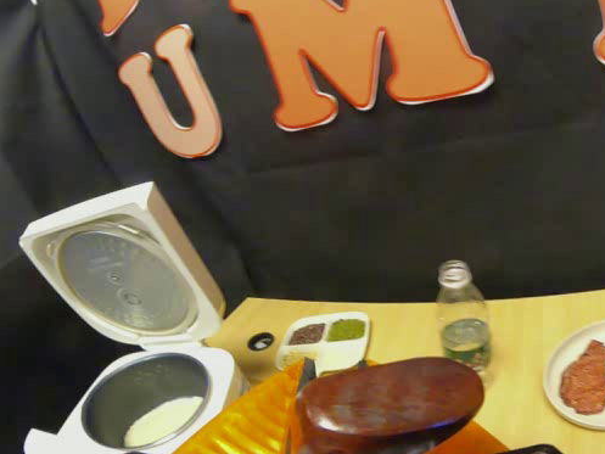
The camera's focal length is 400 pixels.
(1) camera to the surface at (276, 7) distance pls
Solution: about 540 mm
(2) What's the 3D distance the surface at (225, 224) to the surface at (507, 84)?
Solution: about 695 mm
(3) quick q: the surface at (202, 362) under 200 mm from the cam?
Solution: no
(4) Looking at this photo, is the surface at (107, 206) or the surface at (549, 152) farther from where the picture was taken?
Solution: the surface at (549, 152)
